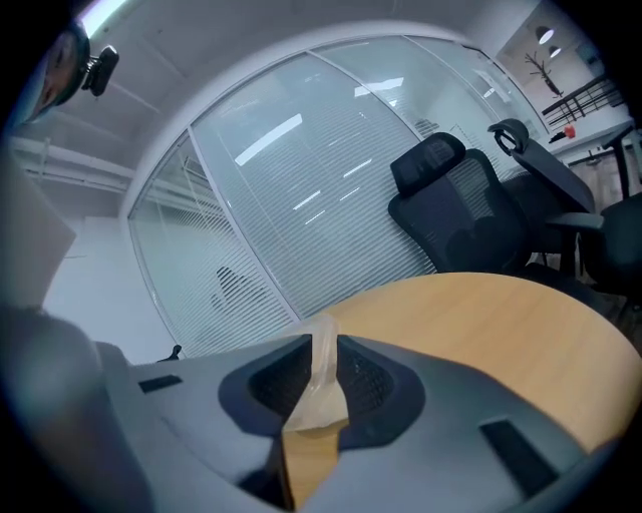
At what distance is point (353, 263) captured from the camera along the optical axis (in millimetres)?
721

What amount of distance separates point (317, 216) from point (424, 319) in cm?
60.5

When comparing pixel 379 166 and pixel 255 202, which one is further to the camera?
pixel 255 202

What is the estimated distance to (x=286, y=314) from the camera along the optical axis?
29.93 inches

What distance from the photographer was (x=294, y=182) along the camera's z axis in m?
0.71

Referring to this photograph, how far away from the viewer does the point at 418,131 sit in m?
0.62

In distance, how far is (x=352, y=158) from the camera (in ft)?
2.22

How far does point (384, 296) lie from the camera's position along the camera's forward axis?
0.48m

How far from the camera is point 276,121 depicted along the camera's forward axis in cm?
68.2

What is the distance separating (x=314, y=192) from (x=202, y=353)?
1.35m

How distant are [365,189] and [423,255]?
1.456ft

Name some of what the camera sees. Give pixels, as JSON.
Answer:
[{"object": "container", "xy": [320, 403]}]

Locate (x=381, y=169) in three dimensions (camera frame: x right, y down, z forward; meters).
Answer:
(0.293, -0.445, 0.670)

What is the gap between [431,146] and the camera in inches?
19.03

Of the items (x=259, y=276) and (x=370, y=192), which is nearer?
(x=370, y=192)

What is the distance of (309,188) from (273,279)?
0.49m

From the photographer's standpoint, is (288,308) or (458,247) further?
(288,308)

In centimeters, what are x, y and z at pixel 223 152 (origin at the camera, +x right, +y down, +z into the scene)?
(-61.5, -64.9, 71.8)
